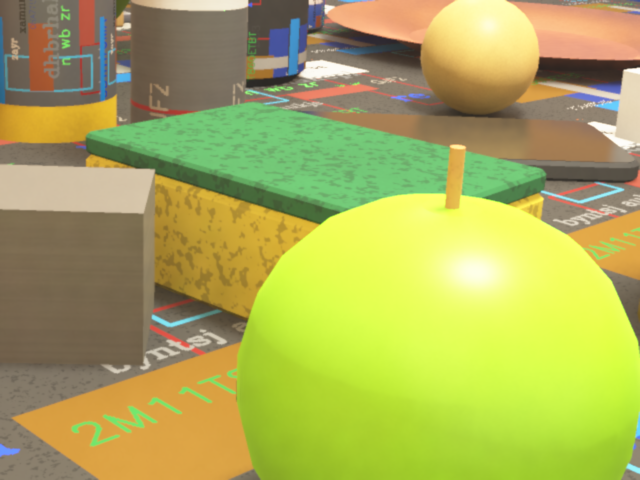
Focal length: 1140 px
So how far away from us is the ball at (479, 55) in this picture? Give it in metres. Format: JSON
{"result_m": 0.52}
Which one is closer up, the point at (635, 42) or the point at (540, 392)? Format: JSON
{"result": "point at (540, 392)"}
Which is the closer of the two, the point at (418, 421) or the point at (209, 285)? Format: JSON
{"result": "point at (418, 421)"}
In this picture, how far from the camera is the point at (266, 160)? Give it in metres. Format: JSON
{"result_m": 0.30}
